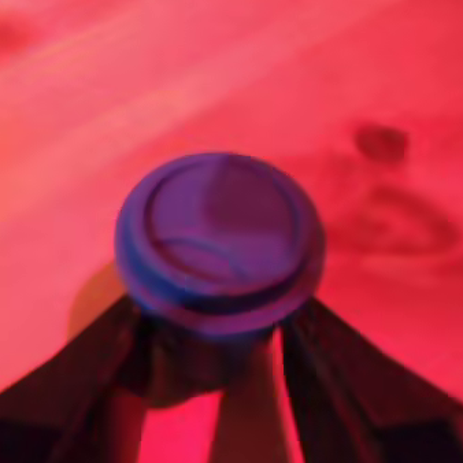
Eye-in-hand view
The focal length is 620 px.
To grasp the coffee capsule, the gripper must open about three centimetres.
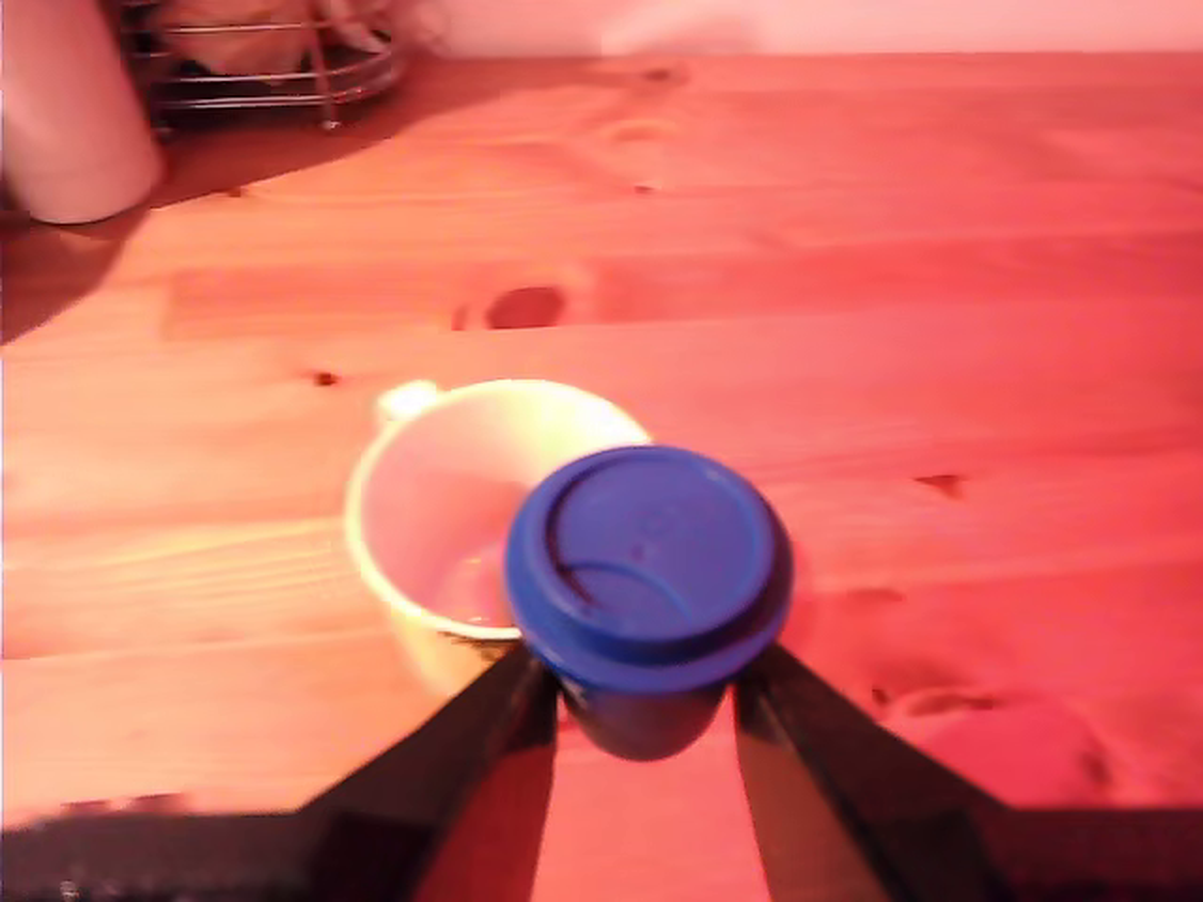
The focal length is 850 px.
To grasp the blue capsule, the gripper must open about three centimetres.
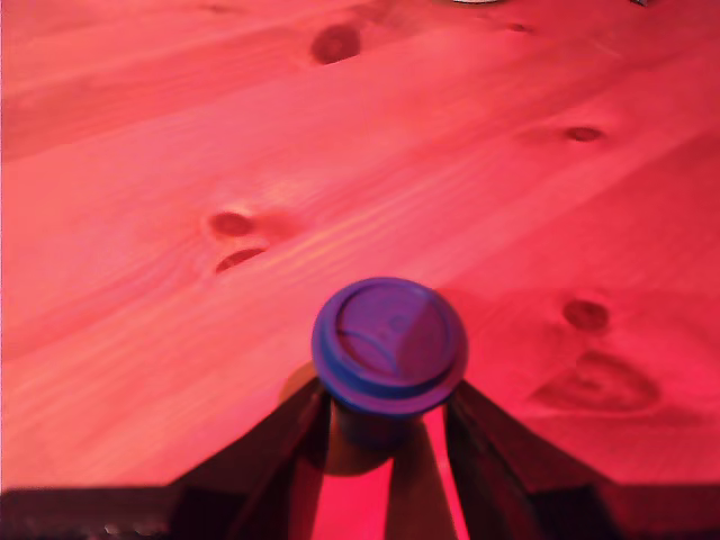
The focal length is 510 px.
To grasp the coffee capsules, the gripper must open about three centimetres.
